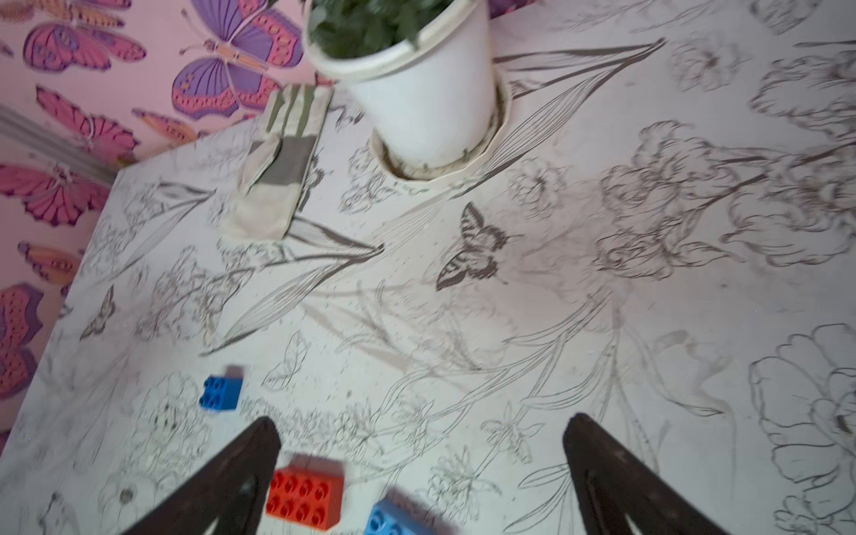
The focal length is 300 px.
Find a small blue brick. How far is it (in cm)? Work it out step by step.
Pixel: (218, 398)
Opposite edges: (204, 392), (238, 395)
Span in pixels = √((238 - 204)² + (395 - 392)²) = 34 px
Physical span ≈ 3.7 cm
Depth = focal length × physical span / span in pixels = 300 × 3.7 / 34 = 32.6 cm
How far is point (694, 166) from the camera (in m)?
0.247
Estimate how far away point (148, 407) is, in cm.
38.1
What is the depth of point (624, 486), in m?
0.069
